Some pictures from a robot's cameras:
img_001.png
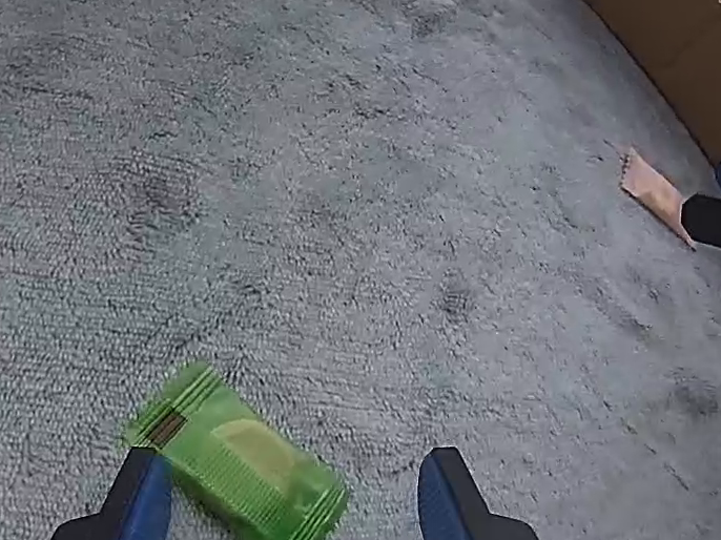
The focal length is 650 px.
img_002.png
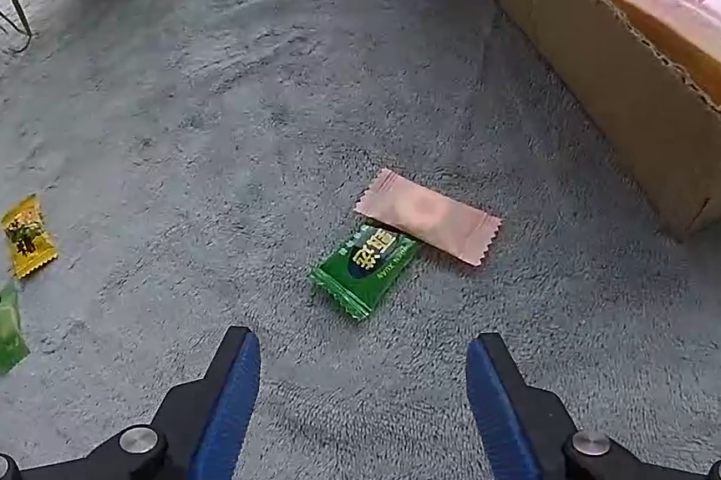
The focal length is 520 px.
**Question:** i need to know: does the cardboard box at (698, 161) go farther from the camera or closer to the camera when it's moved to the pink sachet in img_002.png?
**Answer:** farther

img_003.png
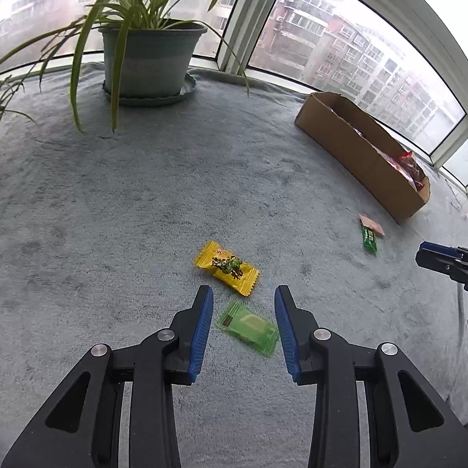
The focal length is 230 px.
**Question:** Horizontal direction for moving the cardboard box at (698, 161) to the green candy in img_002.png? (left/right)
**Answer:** left

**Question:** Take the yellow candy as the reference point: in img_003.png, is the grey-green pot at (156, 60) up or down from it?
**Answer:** up

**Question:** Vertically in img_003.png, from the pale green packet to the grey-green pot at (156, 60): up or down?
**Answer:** up

